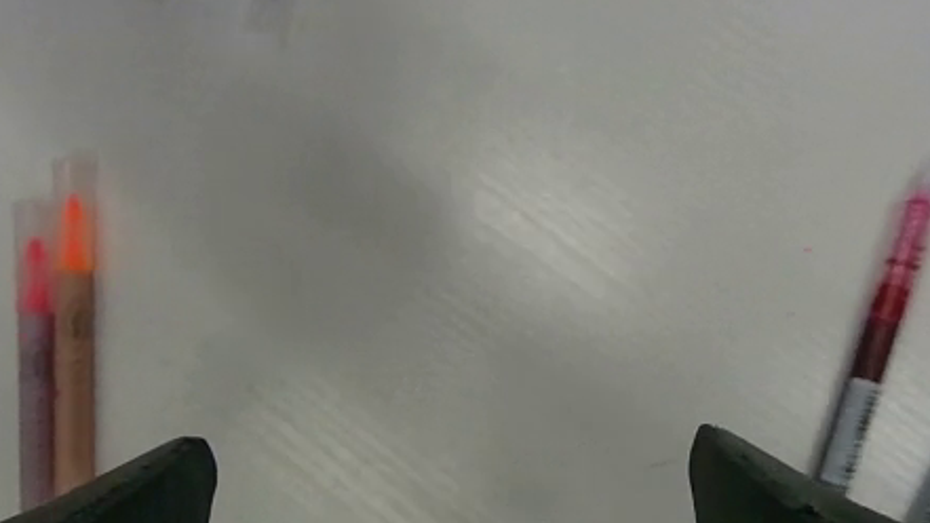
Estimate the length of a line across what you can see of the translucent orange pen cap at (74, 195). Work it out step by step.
Actual size ≈ 4.1 cm
Endpoints: (74, 155), (74, 270)
Size in pixels = 270 − 155 = 115 px
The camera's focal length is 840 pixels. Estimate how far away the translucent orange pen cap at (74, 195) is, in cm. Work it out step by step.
Depth = focal length × actual size ÷ size in pixels = 840 × 4.1 ÷ 115 = 29.9 cm
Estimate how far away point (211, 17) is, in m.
0.279
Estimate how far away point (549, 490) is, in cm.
25.0
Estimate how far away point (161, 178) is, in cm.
28.1
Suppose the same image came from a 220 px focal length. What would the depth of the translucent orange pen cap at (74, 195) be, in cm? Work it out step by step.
Depth = focal length × actual size ÷ size in pixels = 220 × 4.1 ÷ 115 = 7.8 cm
